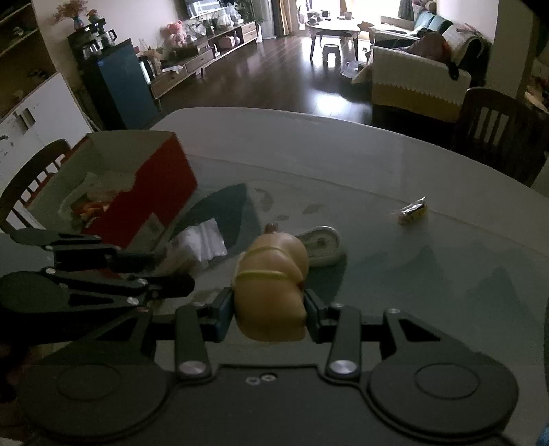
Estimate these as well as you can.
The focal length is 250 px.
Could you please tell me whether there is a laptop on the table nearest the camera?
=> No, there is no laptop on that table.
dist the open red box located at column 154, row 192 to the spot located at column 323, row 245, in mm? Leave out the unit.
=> 230
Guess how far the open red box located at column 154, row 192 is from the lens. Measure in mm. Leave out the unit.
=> 313
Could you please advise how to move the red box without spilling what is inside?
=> Keep it upright and support it from both sides, because its top is open.
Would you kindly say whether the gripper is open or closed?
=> The gripper is open, with its two fingers spread apart.
